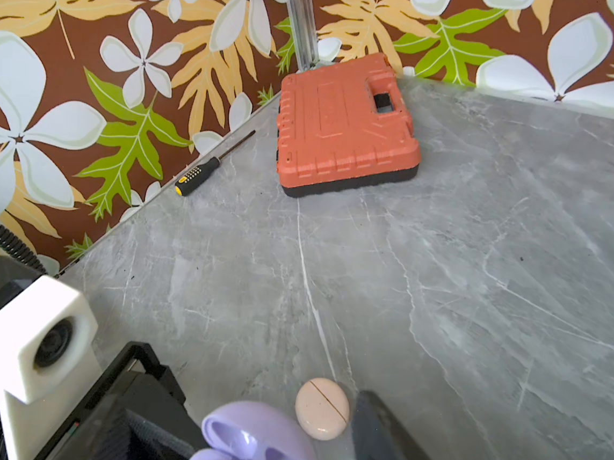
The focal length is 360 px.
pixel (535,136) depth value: 55.7 centimetres
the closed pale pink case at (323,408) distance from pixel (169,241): 33.0 centimetres
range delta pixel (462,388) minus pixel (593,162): -14.0 centimetres
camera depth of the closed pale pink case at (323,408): 35.4 centimetres
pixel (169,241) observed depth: 54.6 centimetres
